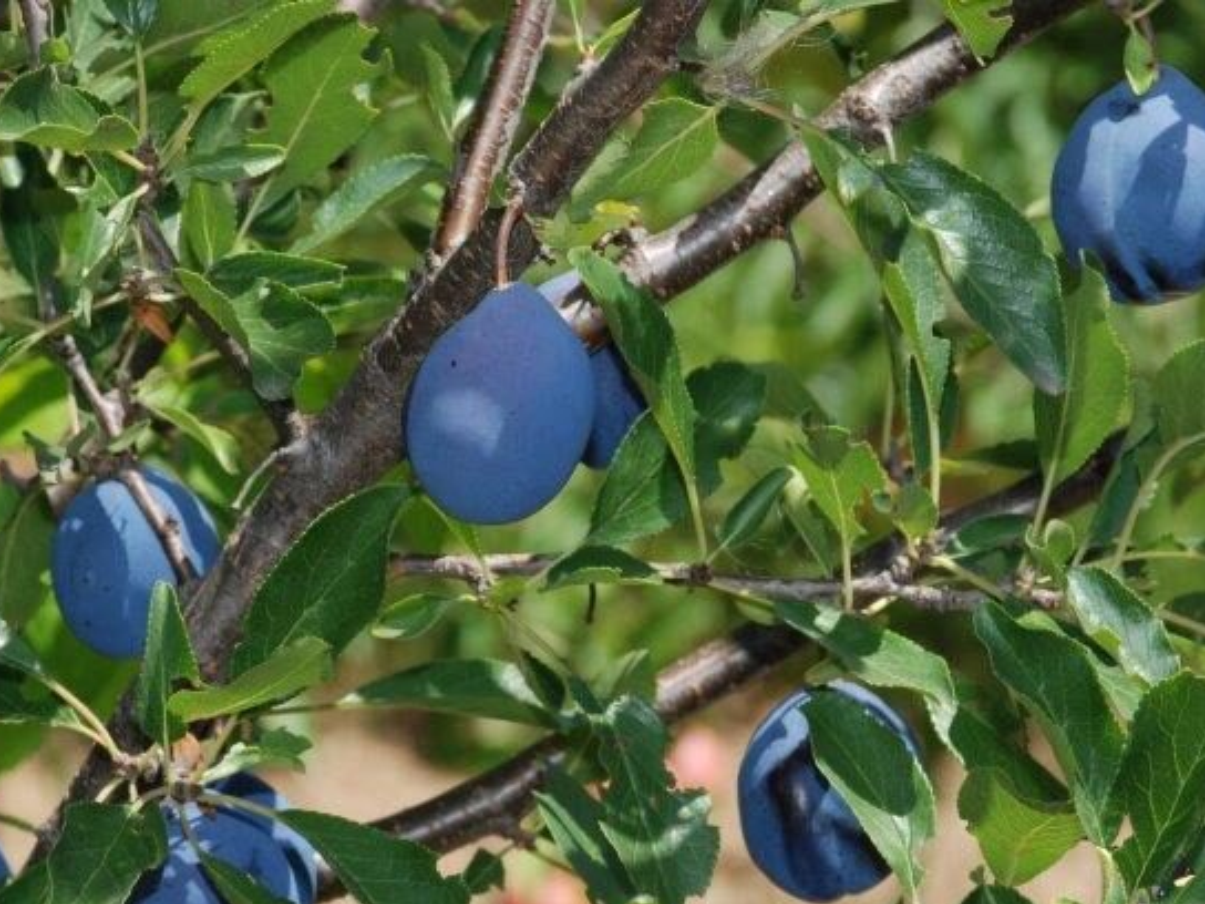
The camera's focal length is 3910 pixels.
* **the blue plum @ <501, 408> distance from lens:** 0.69m
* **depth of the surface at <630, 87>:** 0.68m
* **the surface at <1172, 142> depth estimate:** 0.74m
